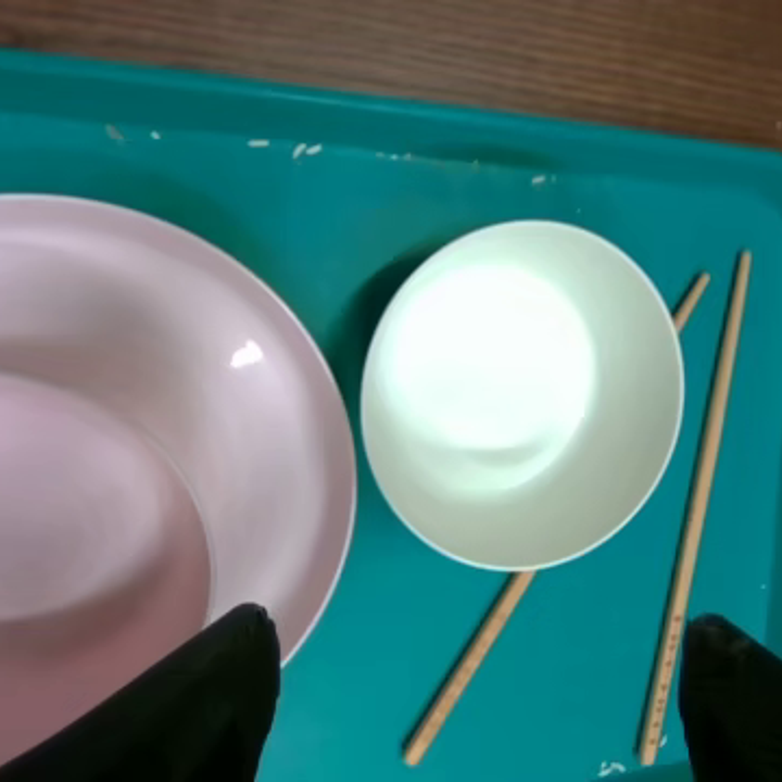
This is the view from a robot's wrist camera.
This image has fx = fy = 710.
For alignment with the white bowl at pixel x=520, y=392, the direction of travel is right.
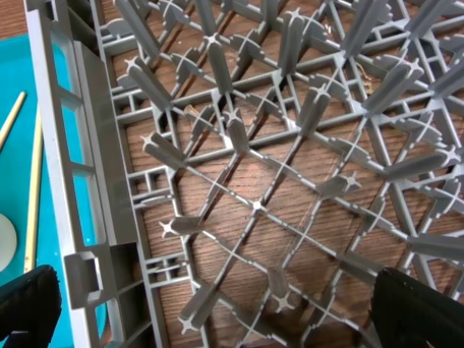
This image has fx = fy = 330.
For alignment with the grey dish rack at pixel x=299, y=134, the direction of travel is right.
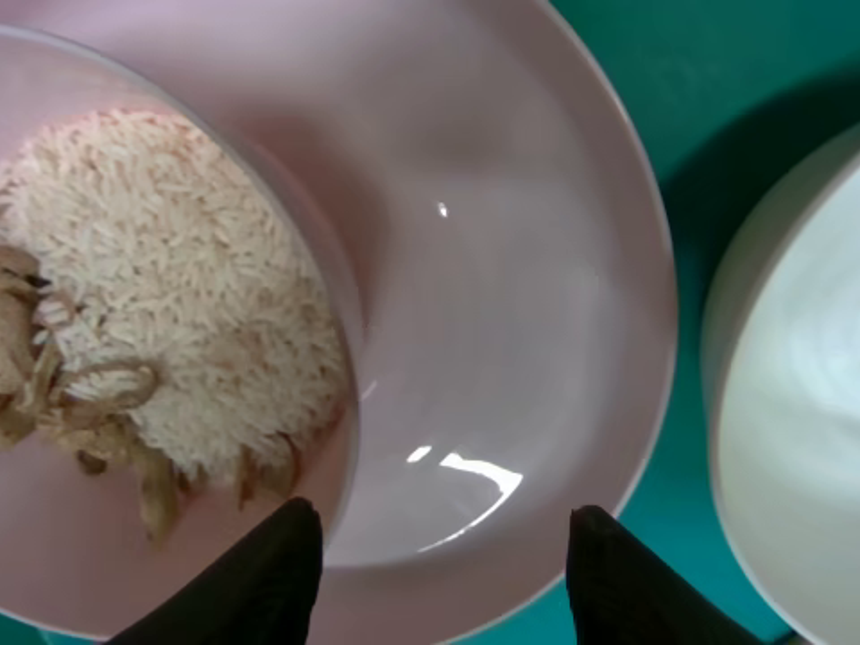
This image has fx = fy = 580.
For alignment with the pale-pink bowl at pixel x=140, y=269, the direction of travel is left.
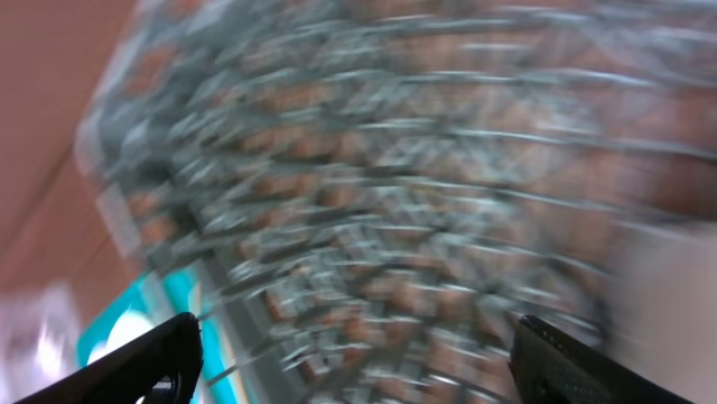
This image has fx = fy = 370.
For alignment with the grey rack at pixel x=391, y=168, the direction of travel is right.
